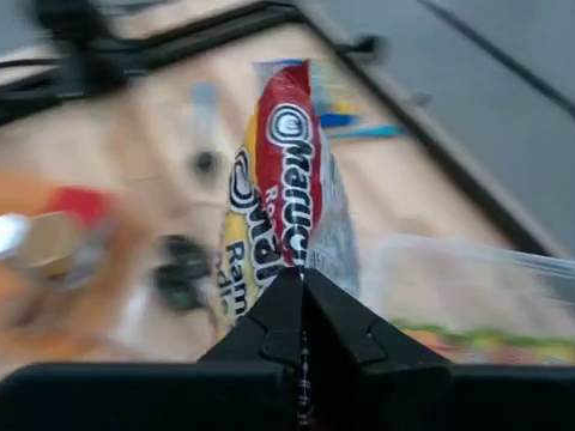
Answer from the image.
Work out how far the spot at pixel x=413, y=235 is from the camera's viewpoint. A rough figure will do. 20 inches from the camera.
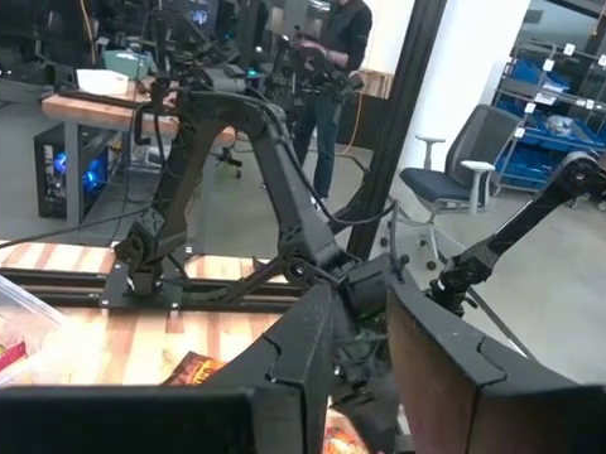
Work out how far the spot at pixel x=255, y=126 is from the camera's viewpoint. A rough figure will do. 19 inches from the camera.
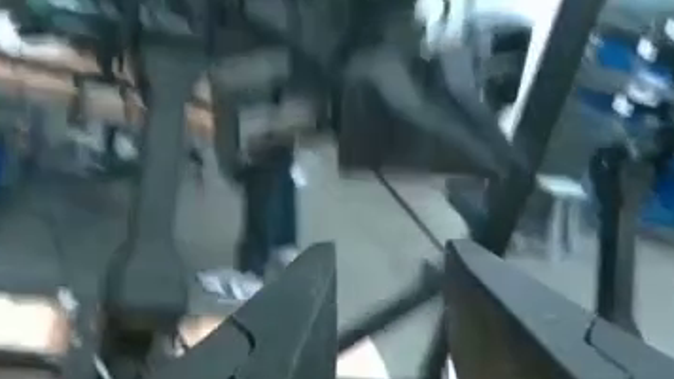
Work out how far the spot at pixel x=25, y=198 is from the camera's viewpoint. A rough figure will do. 100 inches from the camera.
